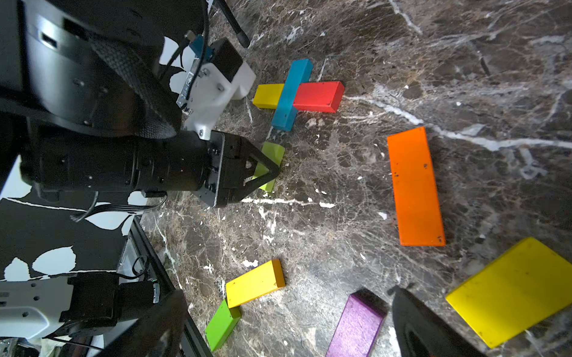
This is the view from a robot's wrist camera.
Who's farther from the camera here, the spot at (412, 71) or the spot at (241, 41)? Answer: spot at (241, 41)
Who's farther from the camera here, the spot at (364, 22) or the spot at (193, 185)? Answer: spot at (364, 22)
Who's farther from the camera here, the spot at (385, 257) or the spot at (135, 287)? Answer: spot at (135, 287)
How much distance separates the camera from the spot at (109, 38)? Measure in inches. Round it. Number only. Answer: 4
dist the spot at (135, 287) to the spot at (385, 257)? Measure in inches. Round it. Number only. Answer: 18
